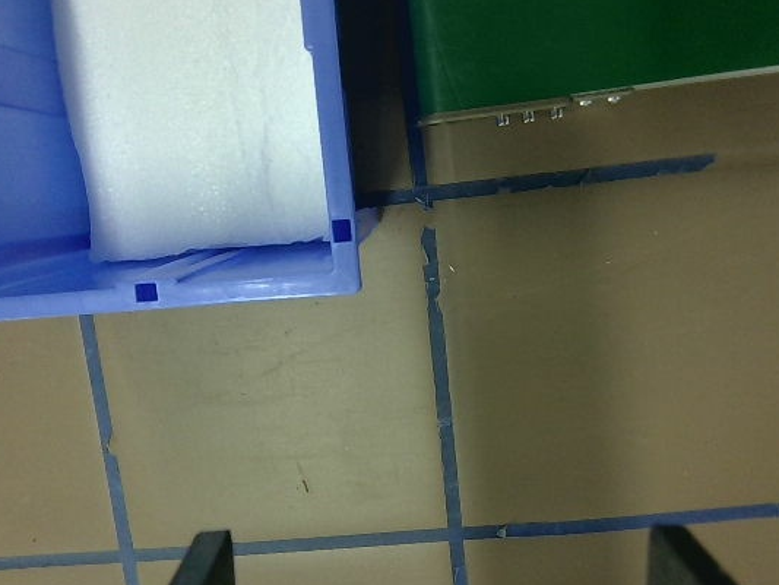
Q1. From the tips of the fingers, how far forward along the approach axis is the blue bin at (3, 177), in centimeters? Just the number.
A1. 20.8

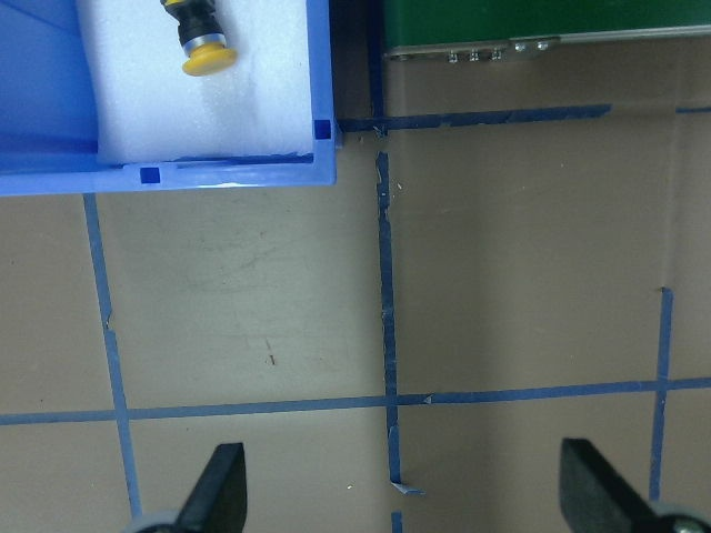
Q2. From the tips of the fingers, how far forward along the approach axis is the blue bin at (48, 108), in centimeters? Just the number.
A2. 18.7

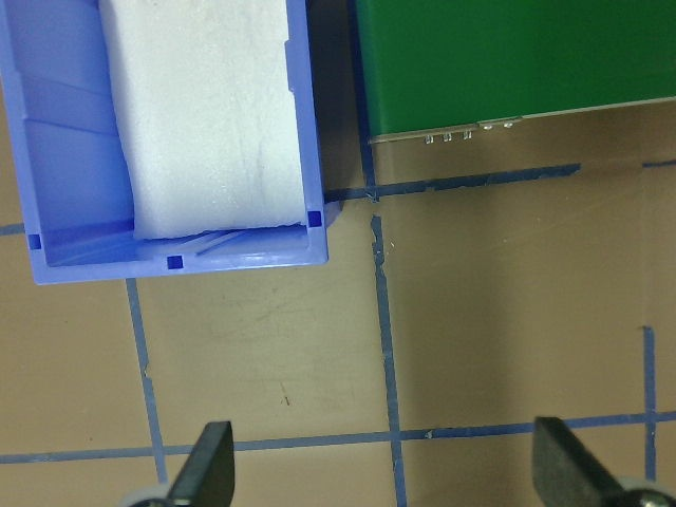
Q3. From the tips of the fingers, how far forward along the approach axis is the blue bin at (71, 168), in centimeters? Just the number.
A3. 21.1

